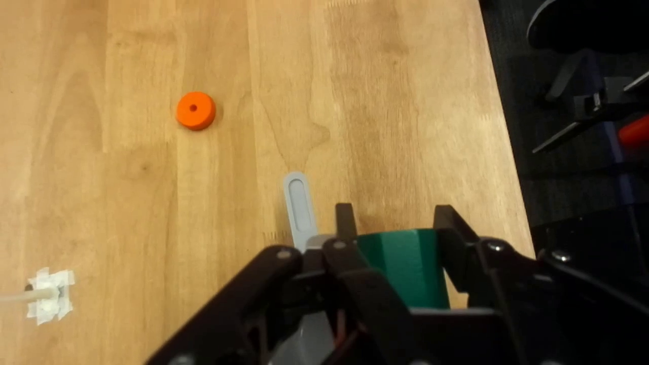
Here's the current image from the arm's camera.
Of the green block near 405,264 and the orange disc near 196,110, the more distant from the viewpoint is the orange disc.
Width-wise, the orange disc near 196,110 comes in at 3.9cm.
